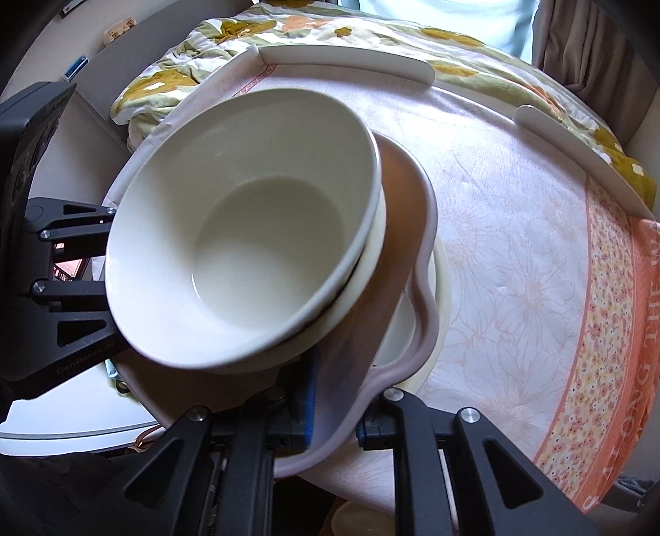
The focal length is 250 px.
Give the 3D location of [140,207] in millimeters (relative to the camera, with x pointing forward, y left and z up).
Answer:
(96, 95, 36)

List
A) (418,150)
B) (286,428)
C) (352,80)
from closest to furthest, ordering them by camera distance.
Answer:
(286,428)
(418,150)
(352,80)

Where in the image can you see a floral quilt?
(412, 37)

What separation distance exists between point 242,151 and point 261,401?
0.123 meters

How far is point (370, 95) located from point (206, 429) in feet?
0.988

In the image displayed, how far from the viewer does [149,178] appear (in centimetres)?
9.7

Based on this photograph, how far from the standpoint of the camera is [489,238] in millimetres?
161

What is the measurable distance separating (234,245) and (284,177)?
0.047 meters

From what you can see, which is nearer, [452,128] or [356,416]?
[356,416]

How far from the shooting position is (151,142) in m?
0.193

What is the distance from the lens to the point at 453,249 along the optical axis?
0.163 meters

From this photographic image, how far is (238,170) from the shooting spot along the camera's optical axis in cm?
12.8

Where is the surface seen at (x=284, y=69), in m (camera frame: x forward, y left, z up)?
(0.258, 0.065, 0.295)

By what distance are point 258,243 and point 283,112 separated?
0.229 ft

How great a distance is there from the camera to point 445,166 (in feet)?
0.598

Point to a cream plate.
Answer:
(441,288)

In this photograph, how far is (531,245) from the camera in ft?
0.507

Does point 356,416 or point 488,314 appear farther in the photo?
point 488,314

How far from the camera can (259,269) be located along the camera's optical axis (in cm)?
12.3
